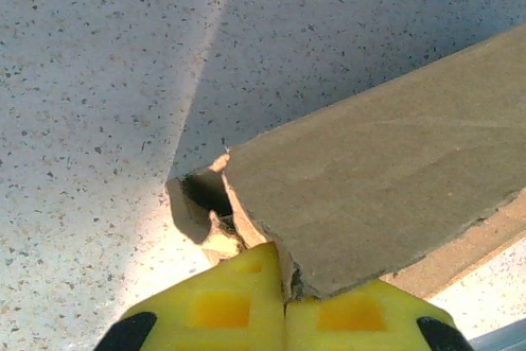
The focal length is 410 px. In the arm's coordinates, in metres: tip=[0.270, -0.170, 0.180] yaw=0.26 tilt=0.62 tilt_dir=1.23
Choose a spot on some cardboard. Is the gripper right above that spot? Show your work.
Cardboard: pixel (410, 179)
Going straight down, the gripper lands at: (182, 183)
Error right in the image ≈ 0.023 m
Error up in the image ≈ 0.021 m
Image right, in the arm's axes = (cos(yaw), sin(yaw)) = (cos(0.26), sin(0.26)) = (0.966, 0.257)
Image up, in the arm's axes = (-sin(yaw), cos(yaw)) = (-0.257, 0.966)
Move = error right * image right + error up * image up = 0.023 * (0.966, 0.257) + 0.021 * (-0.257, 0.966) = (0.017, 0.026) m
New position = tip + move = (0.270, -0.170) + (0.017, 0.026) = (0.287, -0.144) m
Length of the move = sqrt(0.017^2 + 0.026^2) = 0.031 m
Lined up (within 0.02 m)? 0.031 >= 0.02, so no
